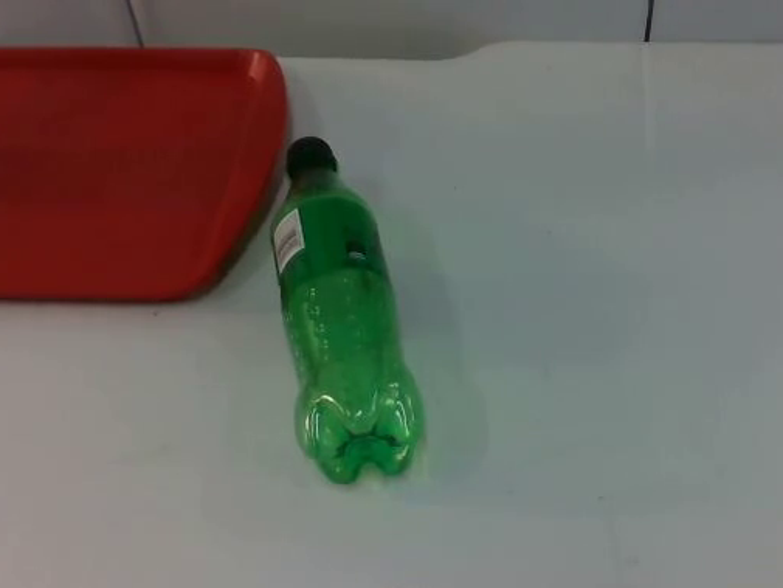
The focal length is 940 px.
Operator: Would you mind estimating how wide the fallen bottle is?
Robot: 6.0cm.
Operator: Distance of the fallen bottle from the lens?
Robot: 47.4cm.
